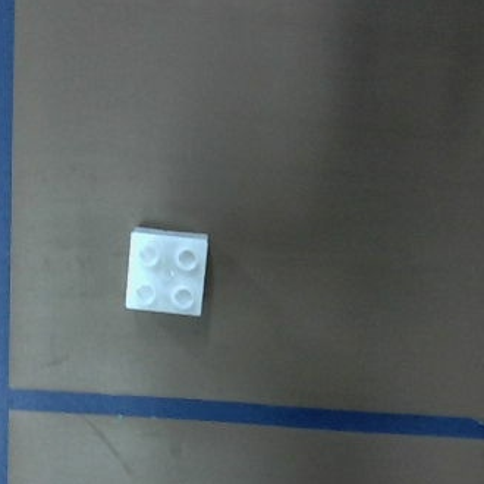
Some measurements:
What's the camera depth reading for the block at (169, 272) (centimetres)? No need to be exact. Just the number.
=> 29
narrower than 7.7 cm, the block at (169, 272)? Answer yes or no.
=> Yes
